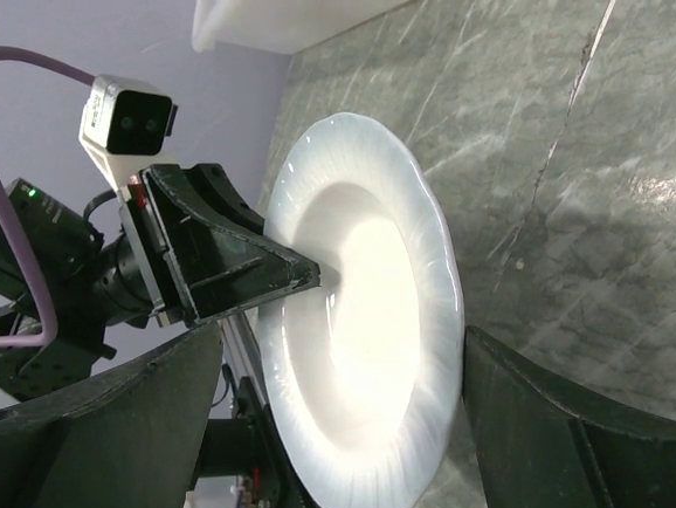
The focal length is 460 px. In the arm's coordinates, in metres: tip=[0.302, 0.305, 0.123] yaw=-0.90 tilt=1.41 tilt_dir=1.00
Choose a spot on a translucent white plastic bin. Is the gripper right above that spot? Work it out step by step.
Translucent white plastic bin: pixel (280, 26)
Spot straight below the gripper: (569, 360)
Error right in the picture ≈ -0.209 m
Error up in the picture ≈ 0.352 m
Picture right, in the arm's axes = (cos(yaw), sin(yaw)) = (cos(-0.90), sin(-0.90)) = (0.622, -0.783)
Picture up, in the arm's axes = (-sin(yaw), cos(yaw)) = (0.783, 0.622)
Move = error right · picture right + error up · picture up = -0.209 · (0.622, -0.783) + 0.352 · (0.783, 0.622) = (0.146, 0.383) m
Goal = tip + move = (0.302, 0.305) + (0.146, 0.383) = (0.448, 0.688) m
Length of the move = √(0.146² + 0.383²) = 0.410 m
Lined up (within 0.02 m)? 0.410 ≥ 0.02, so no
